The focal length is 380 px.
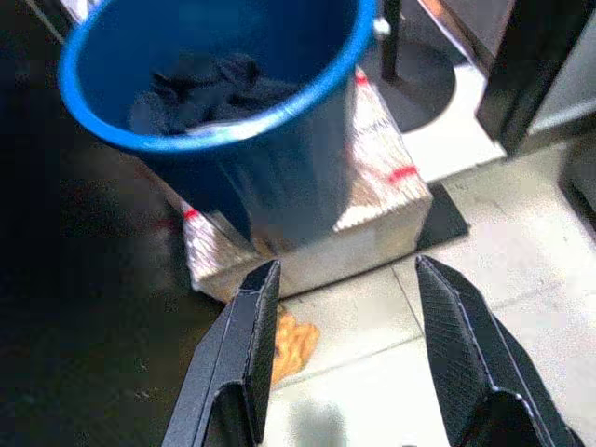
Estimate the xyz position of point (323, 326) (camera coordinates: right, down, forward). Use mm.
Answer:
(43, 216, 771)

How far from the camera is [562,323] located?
716 mm

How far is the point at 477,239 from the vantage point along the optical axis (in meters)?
0.82

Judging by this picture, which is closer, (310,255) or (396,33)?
(310,255)

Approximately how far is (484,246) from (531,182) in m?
0.20

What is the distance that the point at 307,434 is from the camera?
0.69m

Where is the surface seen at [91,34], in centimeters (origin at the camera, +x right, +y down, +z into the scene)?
(-21.7, -19.0, 38.6)

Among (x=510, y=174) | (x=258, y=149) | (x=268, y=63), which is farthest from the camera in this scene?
(x=510, y=174)

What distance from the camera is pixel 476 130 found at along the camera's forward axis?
2.891 ft

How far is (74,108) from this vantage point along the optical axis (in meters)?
0.31

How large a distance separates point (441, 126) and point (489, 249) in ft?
1.04

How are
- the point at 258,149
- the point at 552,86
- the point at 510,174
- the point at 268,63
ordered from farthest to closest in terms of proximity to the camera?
the point at 510,174 > the point at 552,86 > the point at 268,63 > the point at 258,149

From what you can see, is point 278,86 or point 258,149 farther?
point 278,86

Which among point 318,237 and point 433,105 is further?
point 433,105

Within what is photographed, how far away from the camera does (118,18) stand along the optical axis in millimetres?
417

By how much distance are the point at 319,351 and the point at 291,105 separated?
582 millimetres

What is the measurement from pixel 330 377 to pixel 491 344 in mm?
708

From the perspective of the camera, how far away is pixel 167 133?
0.46 metres

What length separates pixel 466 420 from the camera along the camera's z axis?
74 mm

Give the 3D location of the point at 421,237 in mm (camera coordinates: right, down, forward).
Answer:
(256, 38, 814)

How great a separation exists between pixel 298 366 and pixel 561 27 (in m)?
0.73

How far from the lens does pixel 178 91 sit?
49.7 cm
